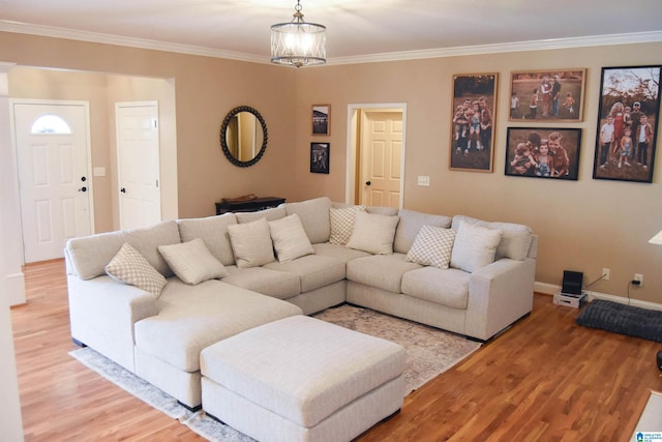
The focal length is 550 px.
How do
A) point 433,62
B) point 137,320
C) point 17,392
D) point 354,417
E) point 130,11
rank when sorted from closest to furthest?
point 17,392, point 354,417, point 137,320, point 130,11, point 433,62

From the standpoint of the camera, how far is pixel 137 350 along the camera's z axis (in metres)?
3.62

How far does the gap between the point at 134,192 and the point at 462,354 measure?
192 inches

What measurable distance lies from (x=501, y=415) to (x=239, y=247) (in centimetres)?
256

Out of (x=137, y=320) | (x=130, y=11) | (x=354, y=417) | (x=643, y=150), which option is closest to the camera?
(x=354, y=417)

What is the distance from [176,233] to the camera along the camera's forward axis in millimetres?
4535

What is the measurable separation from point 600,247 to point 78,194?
6.27 metres

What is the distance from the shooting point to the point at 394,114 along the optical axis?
7.75 metres

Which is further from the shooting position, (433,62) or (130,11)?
(433,62)

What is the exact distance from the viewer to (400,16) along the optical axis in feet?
14.4

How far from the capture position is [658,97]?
503cm

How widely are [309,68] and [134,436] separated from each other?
5.56 meters

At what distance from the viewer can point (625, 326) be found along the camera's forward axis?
4699 mm

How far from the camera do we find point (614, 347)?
4453 mm

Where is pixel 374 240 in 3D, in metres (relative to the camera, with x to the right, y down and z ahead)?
(0.44, 0.20, 5.47)

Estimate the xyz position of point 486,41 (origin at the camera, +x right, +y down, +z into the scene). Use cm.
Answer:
(160, -184, 564)

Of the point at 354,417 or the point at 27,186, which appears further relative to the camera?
the point at 27,186

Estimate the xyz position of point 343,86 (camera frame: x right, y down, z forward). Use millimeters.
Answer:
(170, -1766, 7199)

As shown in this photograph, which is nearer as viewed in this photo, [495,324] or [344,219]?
[495,324]

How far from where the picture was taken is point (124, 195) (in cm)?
739

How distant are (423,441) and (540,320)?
246 centimetres

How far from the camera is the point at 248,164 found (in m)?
7.18

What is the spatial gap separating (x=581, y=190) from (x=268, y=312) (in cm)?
357
